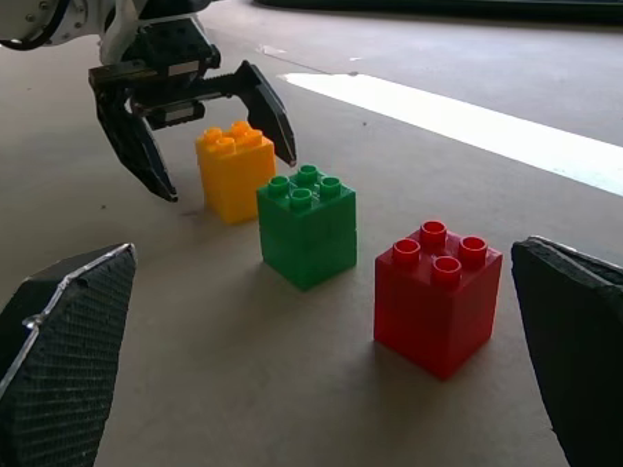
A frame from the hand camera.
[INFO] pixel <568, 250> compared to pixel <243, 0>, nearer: Pixel <568, 250>.
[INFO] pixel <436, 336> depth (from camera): 18.2cm.
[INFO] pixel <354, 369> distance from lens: 19.5cm.
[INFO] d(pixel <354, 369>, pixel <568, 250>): 11.7cm.
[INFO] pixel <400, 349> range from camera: 19.8cm.
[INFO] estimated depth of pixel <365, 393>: 18.6cm.
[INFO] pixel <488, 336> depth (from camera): 20.4cm.
